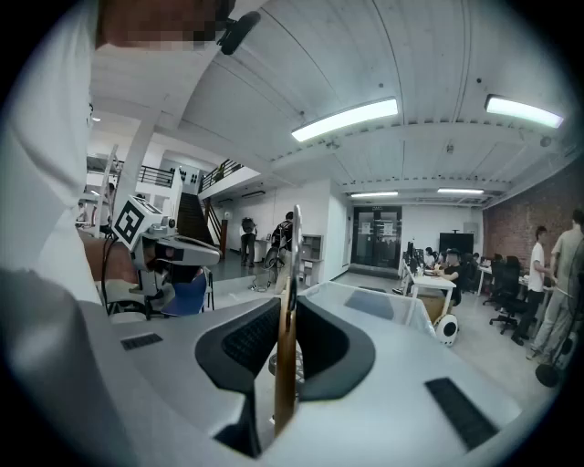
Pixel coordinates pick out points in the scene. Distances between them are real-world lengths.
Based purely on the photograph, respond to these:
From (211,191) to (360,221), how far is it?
631.4 centimetres

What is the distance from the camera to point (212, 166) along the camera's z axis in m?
7.386

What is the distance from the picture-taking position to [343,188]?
396.0 centimetres

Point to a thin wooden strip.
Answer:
(285, 366)

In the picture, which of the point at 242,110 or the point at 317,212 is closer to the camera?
the point at 242,110

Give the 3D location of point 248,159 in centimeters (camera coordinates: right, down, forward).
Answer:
(-92.7, -146.3, 255.7)

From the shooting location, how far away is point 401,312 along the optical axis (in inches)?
23.88

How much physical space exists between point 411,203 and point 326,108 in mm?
4225

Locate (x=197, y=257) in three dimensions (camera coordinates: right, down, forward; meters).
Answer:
(-0.149, 0.042, 0.186)

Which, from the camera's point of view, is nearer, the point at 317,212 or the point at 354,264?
the point at 317,212

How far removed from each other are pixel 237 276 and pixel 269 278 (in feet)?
2.870

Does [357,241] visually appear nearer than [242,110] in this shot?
No

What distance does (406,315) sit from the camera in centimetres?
58.0

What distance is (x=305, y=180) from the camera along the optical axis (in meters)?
3.875

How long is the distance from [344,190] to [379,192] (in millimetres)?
1138

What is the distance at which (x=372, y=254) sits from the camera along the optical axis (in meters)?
4.915

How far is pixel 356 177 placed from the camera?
331.1 centimetres

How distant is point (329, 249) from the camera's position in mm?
3542
